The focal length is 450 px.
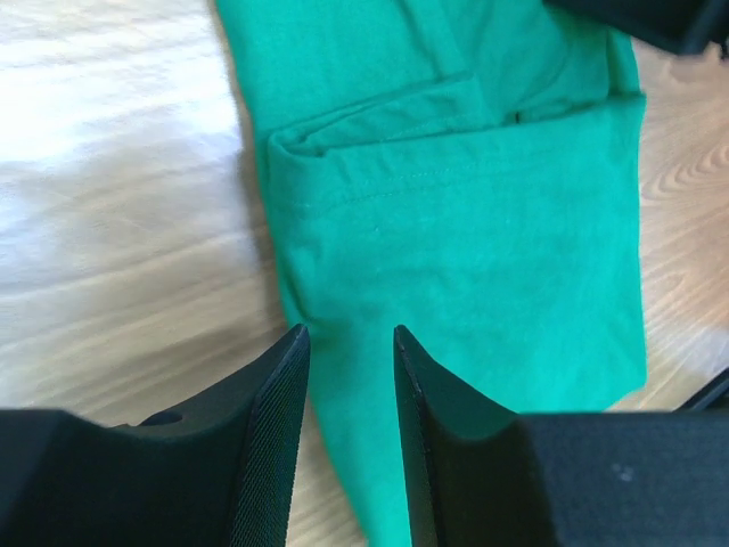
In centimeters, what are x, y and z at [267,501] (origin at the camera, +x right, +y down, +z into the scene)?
(-2.0, 4.3, 8.6)

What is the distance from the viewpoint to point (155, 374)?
153mm

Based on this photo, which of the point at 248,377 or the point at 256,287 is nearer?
the point at 248,377

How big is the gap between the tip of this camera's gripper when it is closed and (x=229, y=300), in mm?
47

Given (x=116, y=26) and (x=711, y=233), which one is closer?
(x=116, y=26)

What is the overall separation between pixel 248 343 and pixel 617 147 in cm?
22.7

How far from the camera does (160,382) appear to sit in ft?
0.51

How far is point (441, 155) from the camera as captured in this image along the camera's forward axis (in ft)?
0.63

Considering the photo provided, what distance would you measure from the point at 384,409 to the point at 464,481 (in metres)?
0.15

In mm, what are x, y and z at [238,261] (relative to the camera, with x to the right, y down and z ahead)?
(-47, -6, 161)

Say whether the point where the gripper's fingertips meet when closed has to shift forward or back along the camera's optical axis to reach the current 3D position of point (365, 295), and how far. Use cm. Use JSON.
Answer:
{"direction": "forward", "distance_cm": 3.3}

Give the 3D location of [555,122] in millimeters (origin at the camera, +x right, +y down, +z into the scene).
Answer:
(94, -79, 223)

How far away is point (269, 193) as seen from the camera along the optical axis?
15.8 centimetres

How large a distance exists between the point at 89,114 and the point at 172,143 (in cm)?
2.4

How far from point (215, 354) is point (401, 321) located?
77 mm

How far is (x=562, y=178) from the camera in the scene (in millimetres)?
232

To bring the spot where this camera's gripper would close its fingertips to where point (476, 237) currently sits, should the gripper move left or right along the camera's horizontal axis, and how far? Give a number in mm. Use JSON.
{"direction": "right", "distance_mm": 58}

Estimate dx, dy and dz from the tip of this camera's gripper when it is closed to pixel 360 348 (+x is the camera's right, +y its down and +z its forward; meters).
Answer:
(0.003, 0.010, 0.036)

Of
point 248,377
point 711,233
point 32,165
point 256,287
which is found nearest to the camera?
point 248,377

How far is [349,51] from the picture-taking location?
16.7cm

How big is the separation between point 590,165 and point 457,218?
9.7cm

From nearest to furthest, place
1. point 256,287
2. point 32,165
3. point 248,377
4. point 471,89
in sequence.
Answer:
1. point 248,377
2. point 32,165
3. point 256,287
4. point 471,89

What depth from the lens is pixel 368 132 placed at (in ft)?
0.57

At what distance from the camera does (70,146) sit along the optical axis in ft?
0.43

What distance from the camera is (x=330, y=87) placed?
165 millimetres

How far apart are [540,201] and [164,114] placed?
176 mm
